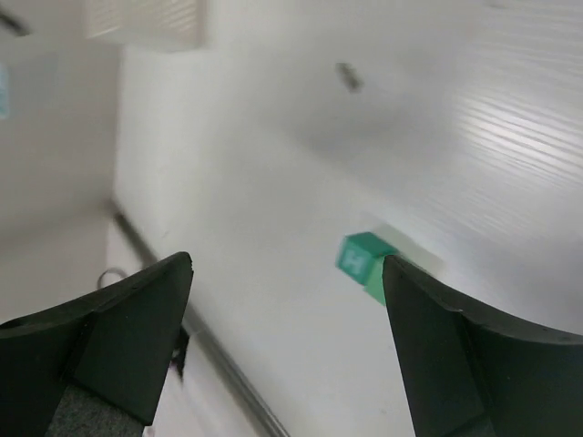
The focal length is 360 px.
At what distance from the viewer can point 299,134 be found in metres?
0.347

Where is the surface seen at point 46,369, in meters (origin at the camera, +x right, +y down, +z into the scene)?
(-0.047, 0.029, 0.066)

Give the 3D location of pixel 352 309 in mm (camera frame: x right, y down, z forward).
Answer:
(48, 84, 321)

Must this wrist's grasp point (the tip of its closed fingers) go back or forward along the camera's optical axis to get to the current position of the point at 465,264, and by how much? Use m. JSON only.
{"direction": "forward", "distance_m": 0.095}

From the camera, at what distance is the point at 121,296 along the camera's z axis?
9.5 cm

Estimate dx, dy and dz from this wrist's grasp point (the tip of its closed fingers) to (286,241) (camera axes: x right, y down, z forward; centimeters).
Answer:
(-0.8, 0.8, 22.8)

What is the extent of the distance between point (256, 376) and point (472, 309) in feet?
1.348

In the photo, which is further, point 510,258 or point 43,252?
point 43,252

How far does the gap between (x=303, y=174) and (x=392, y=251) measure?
0.389 feet

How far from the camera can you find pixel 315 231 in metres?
0.345

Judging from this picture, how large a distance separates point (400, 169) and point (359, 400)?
21.3 centimetres

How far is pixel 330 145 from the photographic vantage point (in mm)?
320

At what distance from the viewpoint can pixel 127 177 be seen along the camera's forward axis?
70.5cm

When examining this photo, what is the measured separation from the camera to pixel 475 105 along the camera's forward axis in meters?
0.229

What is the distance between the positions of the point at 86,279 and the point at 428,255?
0.843 m

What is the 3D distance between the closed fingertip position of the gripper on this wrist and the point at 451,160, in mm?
156

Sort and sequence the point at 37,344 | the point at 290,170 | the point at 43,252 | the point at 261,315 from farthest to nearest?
the point at 43,252
the point at 261,315
the point at 290,170
the point at 37,344

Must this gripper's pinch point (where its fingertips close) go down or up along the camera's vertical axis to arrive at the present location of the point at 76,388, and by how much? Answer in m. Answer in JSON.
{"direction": "down", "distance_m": 0.017}

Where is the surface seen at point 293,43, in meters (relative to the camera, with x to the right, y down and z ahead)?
(-0.006, -0.165, 0.340)

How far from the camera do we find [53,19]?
57.9 cm

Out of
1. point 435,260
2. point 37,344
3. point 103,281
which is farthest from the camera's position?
point 103,281

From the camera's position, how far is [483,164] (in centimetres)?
22.9

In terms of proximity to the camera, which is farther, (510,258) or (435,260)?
(435,260)

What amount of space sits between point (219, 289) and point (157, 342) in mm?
381

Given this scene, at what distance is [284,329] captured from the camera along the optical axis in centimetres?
39.4

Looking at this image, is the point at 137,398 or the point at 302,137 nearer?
the point at 137,398

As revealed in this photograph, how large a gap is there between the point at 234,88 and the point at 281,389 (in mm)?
352
